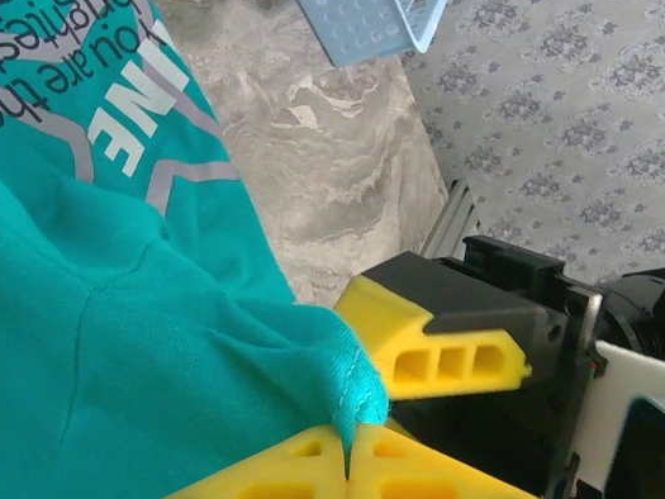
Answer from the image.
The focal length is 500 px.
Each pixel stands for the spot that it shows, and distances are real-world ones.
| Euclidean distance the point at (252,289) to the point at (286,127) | 146 mm |
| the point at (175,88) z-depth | 291 mm |
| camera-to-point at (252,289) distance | 308 mm |
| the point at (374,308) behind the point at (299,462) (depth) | 65 mm |
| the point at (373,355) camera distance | 129 mm |
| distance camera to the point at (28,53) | 229 mm |
